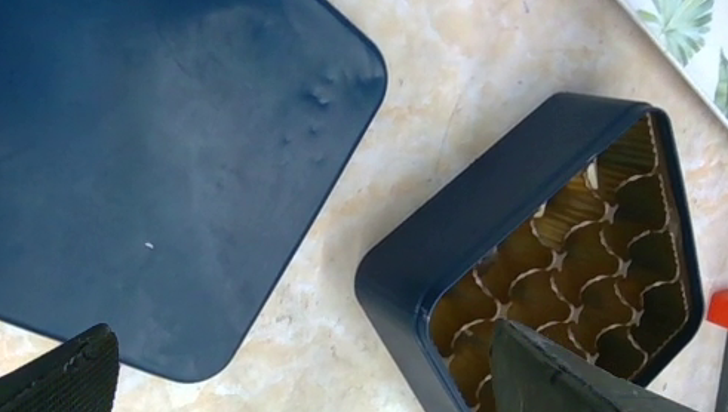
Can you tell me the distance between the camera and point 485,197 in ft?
1.114

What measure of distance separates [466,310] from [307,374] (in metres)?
0.092

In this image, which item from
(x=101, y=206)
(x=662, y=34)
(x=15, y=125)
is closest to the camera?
(x=15, y=125)

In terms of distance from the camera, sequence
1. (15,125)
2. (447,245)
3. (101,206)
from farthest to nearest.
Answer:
(447,245), (101,206), (15,125)

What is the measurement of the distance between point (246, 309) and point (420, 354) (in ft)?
0.294

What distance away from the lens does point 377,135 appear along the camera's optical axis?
0.332 m

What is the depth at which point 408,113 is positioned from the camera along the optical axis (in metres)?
0.340

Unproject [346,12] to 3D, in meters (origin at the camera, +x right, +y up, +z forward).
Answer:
(-0.009, 0.089, 0.306)

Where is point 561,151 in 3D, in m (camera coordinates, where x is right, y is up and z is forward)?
(0.101, 0.027, 0.345)

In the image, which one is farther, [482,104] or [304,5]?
[482,104]

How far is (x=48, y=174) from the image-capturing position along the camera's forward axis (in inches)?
9.46

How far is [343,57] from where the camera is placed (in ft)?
0.983

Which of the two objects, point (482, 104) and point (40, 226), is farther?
point (482, 104)

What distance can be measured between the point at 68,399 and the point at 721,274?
1.867 feet

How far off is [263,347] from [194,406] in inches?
1.79

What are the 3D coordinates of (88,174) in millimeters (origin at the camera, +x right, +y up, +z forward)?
(-111, 13, 249)

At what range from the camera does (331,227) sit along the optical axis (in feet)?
1.082

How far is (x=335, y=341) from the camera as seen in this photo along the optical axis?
350 millimetres

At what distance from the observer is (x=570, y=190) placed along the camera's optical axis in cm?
36.9

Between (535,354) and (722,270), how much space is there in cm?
51.0

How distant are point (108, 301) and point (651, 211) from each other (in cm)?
31.1

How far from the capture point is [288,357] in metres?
0.336

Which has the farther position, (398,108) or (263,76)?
(398,108)
